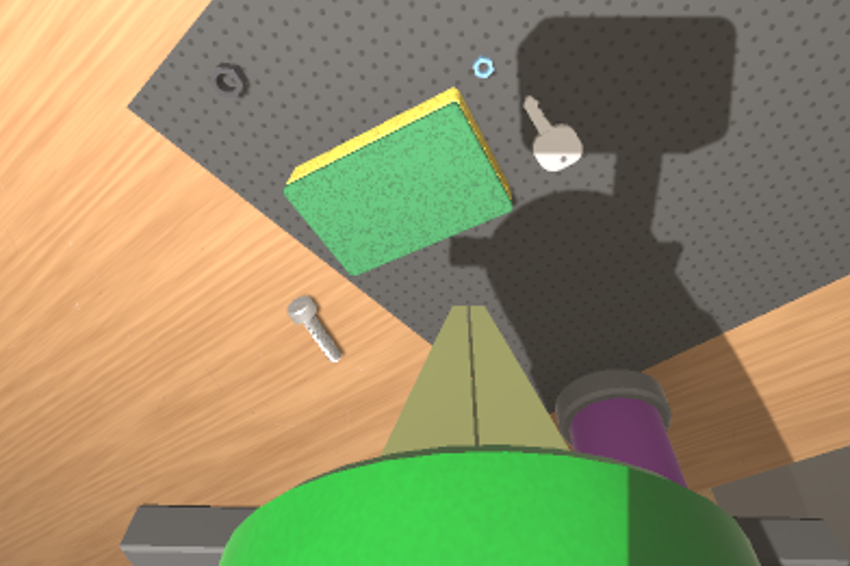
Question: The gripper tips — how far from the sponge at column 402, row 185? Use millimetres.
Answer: 171

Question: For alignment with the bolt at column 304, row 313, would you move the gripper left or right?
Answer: left

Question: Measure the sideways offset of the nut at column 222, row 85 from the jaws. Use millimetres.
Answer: 126 left

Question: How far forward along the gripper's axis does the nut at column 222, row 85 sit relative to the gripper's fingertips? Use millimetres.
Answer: 182

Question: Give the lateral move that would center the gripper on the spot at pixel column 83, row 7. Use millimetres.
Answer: 191 left

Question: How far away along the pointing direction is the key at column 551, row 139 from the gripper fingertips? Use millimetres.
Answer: 179

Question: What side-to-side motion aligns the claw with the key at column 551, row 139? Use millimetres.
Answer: 56 right

